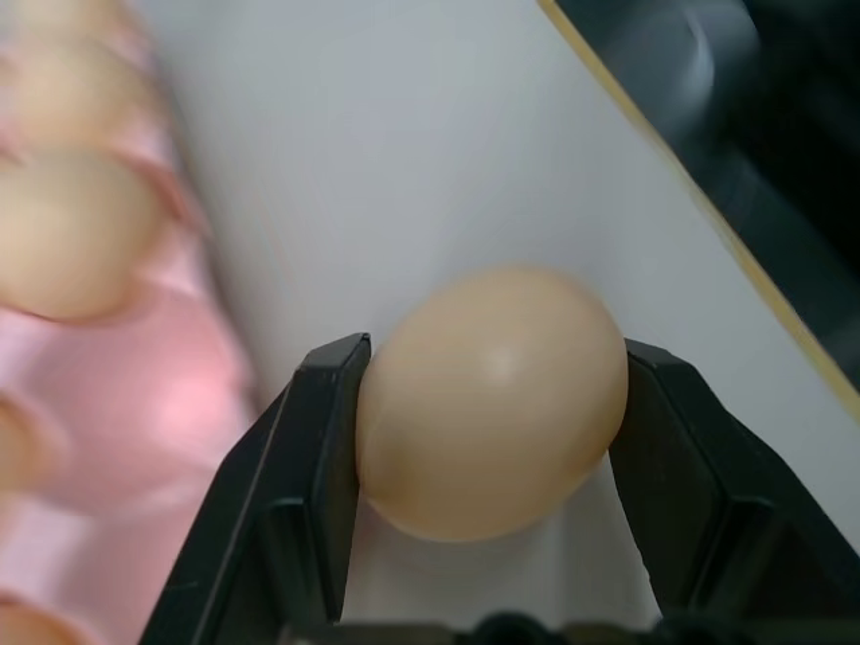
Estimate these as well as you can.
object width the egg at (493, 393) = 1.9 inches
